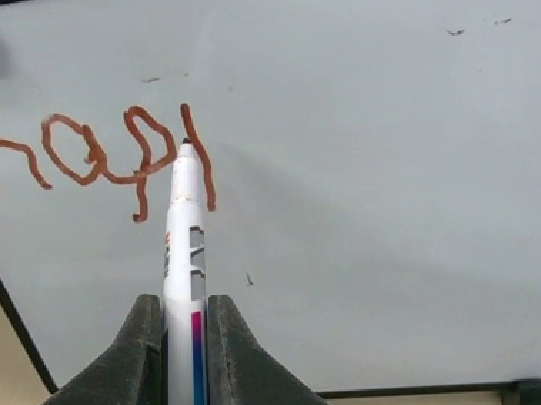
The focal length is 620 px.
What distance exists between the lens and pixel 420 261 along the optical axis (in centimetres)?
25.2

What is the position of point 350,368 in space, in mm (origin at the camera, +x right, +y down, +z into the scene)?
(36, 77, 288)

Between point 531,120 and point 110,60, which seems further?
point 531,120

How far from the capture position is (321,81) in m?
0.204

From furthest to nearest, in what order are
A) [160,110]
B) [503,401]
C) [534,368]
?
[503,401]
[534,368]
[160,110]

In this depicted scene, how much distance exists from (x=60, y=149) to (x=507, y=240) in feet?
0.557

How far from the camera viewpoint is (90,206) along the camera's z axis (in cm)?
23.1

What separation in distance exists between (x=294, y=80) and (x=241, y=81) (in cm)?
1.7

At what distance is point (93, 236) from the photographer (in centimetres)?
23.9

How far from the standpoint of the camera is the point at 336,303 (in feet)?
0.864

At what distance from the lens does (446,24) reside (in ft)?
0.639

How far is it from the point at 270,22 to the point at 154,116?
0.049m

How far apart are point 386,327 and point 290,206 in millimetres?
78

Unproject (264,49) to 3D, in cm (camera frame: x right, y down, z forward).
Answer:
(-0.3, -4.7, 19.6)

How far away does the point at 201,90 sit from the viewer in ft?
0.670

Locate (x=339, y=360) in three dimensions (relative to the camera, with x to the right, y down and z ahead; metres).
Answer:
(0.030, 0.072, 0.284)

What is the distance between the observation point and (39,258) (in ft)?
0.799

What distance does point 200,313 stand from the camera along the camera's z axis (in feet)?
0.416

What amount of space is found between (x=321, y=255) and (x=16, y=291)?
0.130 metres

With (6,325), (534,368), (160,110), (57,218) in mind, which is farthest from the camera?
(6,325)

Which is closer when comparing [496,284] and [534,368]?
[496,284]

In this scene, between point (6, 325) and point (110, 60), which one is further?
point (6, 325)

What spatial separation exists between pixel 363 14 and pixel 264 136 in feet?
0.164
